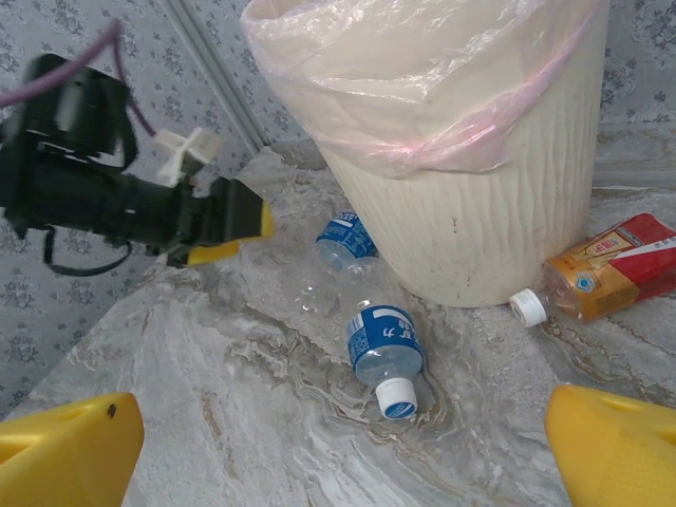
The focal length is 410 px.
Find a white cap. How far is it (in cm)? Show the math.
Pixel: (395, 395)
Edges: (391, 378), (401, 418)
Apparent span = √((401 - 391)² + (418 - 378)²) = 41 px
True span ≈ 3.3 cm
Depth = focal length · true span / apparent span = 410 · 3.3 / 41 = 33.0 cm
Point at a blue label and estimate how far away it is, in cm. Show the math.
Pixel: (378, 326)
Edges: (349, 341), (413, 327)
Apparent span = √((413 - 349)² + (341 - 327)²) = 66 px
True span ≈ 5.8 cm
Depth = focal length · true span / apparent span = 410 · 5.8 / 66 = 36.0 cm
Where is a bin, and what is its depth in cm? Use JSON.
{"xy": [449, 111], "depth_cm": 24.1}
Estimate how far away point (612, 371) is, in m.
0.318
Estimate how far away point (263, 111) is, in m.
0.870
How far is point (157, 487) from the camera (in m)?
0.405
